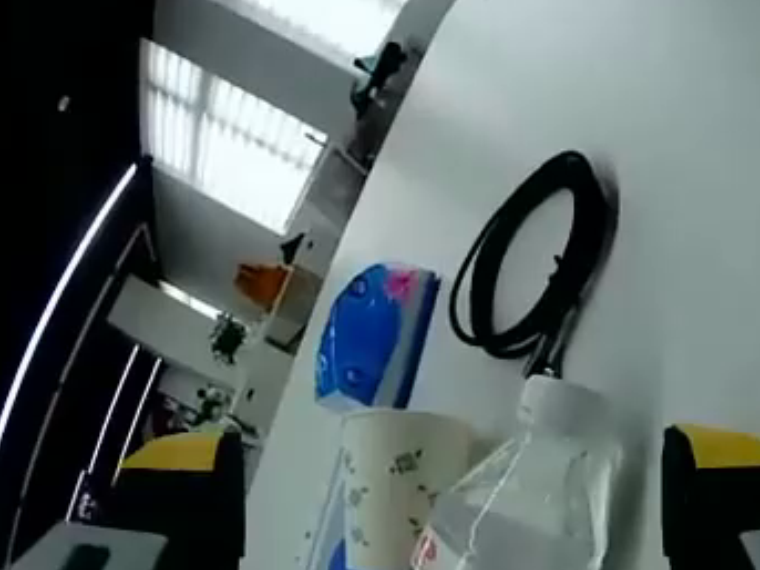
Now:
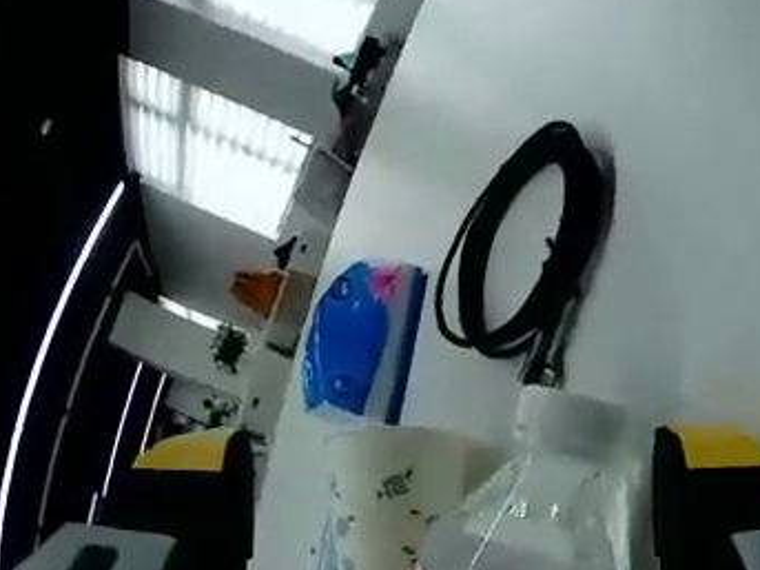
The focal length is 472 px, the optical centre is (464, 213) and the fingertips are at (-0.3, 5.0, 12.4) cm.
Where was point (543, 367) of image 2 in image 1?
[544, 366]
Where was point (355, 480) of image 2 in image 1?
[370, 456]
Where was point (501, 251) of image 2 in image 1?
[512, 264]
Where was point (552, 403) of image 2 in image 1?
[552, 390]
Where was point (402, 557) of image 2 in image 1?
[407, 527]
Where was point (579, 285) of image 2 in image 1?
[580, 296]
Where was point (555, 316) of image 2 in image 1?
[557, 322]
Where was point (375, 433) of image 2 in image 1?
[389, 416]
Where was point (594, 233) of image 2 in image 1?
[597, 252]
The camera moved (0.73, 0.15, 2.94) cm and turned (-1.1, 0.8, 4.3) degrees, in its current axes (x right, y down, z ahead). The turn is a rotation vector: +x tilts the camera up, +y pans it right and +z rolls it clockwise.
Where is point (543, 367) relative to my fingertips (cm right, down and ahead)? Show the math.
Match in image 1: (544, 366)
Lens distortion: small
Corrected for the turn = (544, 366) rotated by (1.1, -0.8, -4.3) degrees = (548, 350)
Disparity in y = 350 - 367 = -17 px
Pixels from centre = 350 - 213 = 137 px
Depth = (focal length * move down - pixels from centre * move ahead) / disparity = (472 * 0.15 - 137 * 2.94) / (-17) = (70.8 - 402.78) / (-17) = -331.98 / (-17) = 19.5 cm
Right of the camera ~ 3.5 cm
Down from the camera ~ 6.7 cm
Offset = (right, down, depth) - fingertips = (3.5, 6.7, 19.5) - (-0.3, 5.0, 12.4) = (3.8, 1.7, 7.1) cm
Between the fingers? no
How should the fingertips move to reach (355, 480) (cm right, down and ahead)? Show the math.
Match in image 1: (370, 456)
Lens distortion: too large to triangulate
Depth by eye ~ 18.1 cm
Right of the camera ~ -4.8 cm
Down from the camera ~ 11.8 cm
Offset = (right, down, depth) - fingertips = (-4.8, 11.8, 18.1) - (-0.3, 5.0, 12.4) = (-4.5, 6.8, 5.7) cm
Between the fingers? no
